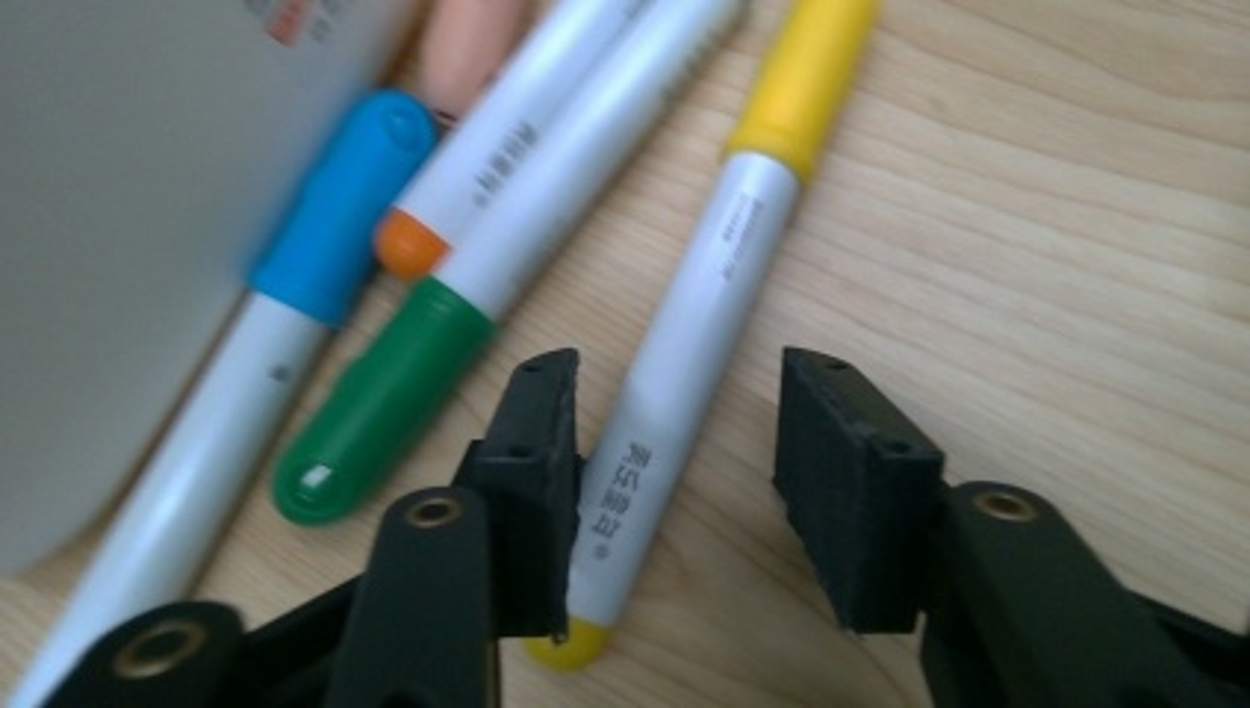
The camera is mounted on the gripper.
### how big is the green cap lengthwise
A rough figure will do.
5cm

### Before the grasp: does the green cap fit within a 3cm grip aperture? Reply YES or NO.
YES

